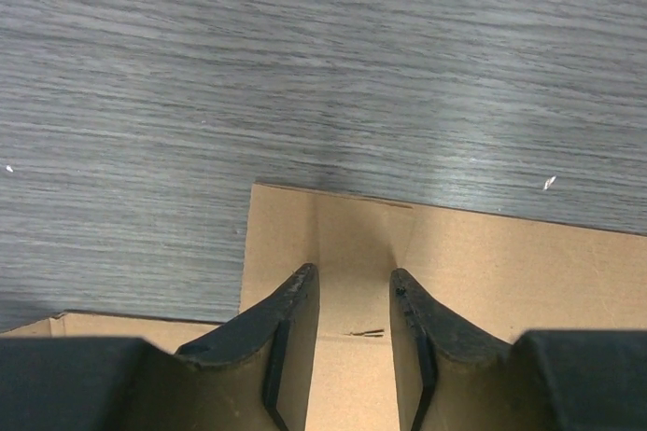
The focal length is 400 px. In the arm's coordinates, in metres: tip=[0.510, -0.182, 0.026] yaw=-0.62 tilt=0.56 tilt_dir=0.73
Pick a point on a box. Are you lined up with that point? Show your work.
Box: at (525, 274)
Where the gripper would land: (350, 269)
Error right in the image: about 0.072 m
Error up in the image: about -0.006 m
Image right, in the arm's axes = (cos(yaw), sin(yaw)) = (cos(-0.62), sin(-0.62)) = (0.814, -0.581)
Image up, in the arm's axes = (-sin(yaw), cos(yaw)) = (0.581, 0.814)
Move = error right * image right + error up * image up = 0.072 * (0.814, -0.581) + (-0.006) * (0.581, 0.814) = (0.055, -0.047) m
Target = tip + move = (0.510, -0.182) + (0.055, -0.047) = (0.565, -0.229) m
Length of the move = sqrt(0.055^2 + (-0.047)^2) = 0.072 m
Lined up (within 0.02 m)? 0.072 >= 0.02, so no
